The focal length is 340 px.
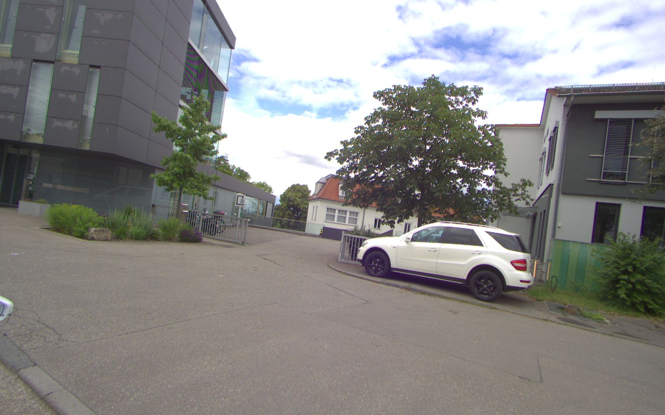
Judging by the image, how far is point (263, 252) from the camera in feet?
42.2

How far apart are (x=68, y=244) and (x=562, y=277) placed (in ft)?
48.7

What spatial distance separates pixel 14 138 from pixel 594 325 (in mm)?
20001

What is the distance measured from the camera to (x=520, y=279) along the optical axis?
8.01m

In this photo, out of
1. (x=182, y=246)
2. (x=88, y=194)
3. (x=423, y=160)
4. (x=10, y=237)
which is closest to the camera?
(x=10, y=237)

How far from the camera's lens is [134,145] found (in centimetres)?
1445

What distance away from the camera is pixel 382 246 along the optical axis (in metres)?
9.72

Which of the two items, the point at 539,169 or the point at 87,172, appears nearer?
the point at 87,172

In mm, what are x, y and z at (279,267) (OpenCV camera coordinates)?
(-1543, 1391, 9728)

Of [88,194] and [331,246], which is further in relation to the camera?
[331,246]

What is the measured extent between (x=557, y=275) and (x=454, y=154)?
557 cm

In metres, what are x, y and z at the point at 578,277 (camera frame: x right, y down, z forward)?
(8.36, 2.00, 11.66)

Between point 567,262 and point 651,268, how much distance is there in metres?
2.60

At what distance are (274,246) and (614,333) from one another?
12652 millimetres

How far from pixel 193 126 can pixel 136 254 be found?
5.94m

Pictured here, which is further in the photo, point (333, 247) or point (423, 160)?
point (333, 247)

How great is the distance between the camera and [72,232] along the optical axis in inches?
388

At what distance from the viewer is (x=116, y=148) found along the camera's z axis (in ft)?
43.5

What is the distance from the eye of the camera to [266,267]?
9.26m

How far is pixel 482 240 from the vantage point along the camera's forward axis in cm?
856

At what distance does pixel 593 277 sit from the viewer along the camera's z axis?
9.82m

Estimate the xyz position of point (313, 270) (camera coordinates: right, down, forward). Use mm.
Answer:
(-600, 1524, 10012)

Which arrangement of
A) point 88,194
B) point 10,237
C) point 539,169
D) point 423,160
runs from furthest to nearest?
point 539,169, point 88,194, point 423,160, point 10,237
